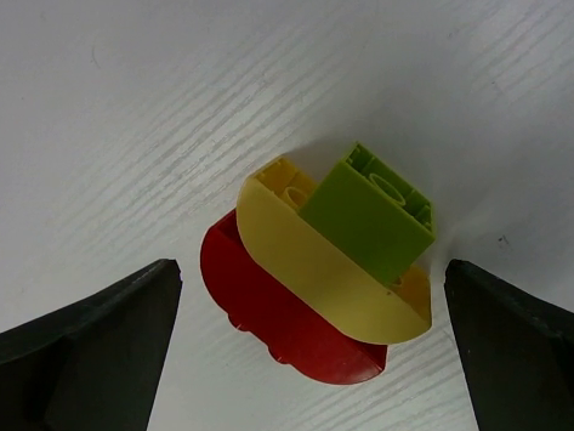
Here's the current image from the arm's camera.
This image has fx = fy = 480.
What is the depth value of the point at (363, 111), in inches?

About 5.6 inches.

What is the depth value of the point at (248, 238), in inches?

About 5.1 inches.

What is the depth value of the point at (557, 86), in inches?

About 5.0 inches.

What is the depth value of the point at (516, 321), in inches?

About 3.7 inches.

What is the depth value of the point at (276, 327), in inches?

About 5.4 inches.

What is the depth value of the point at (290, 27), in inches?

About 5.5 inches.

